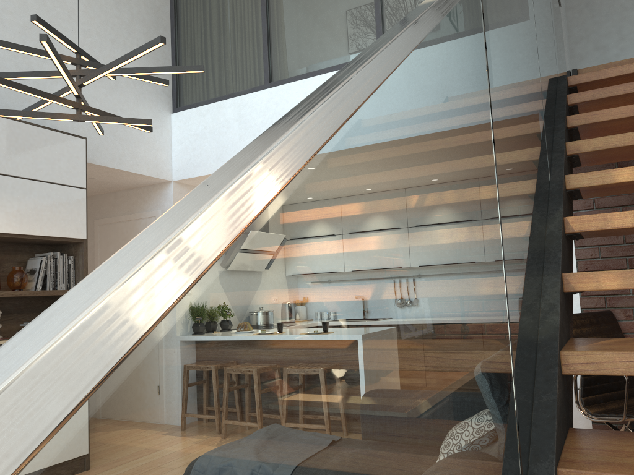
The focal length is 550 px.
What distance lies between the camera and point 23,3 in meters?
4.25

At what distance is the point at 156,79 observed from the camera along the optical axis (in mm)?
2619

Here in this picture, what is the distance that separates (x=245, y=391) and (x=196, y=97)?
5589 millimetres

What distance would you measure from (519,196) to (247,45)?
458cm

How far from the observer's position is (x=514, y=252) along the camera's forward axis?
1.06 m

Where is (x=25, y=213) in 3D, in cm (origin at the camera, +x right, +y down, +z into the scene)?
(-199, -17, 374)

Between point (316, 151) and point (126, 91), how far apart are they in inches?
207

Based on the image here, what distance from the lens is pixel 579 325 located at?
133 inches

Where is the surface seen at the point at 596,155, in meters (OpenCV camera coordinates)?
(1.12, -0.33, 2.19)

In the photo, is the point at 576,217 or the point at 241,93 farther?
the point at 241,93

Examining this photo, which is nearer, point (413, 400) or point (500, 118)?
point (413, 400)

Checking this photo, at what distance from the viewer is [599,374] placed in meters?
1.17

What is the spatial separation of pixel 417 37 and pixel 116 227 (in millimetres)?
5762

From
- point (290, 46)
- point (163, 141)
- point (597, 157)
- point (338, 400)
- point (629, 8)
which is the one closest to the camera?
point (338, 400)

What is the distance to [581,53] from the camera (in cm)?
760

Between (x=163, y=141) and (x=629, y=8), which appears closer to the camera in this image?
(x=163, y=141)

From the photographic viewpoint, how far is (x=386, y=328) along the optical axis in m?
0.44

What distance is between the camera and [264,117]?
5.06 meters

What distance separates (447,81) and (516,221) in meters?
0.50

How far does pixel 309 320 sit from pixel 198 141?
17.4 feet

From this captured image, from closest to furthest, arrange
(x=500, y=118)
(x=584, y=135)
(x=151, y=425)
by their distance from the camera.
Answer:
1. (x=151, y=425)
2. (x=500, y=118)
3. (x=584, y=135)

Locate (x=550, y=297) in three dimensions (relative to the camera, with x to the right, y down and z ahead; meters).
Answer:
(0.58, 0.15, 1.35)

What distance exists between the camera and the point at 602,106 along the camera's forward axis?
268cm
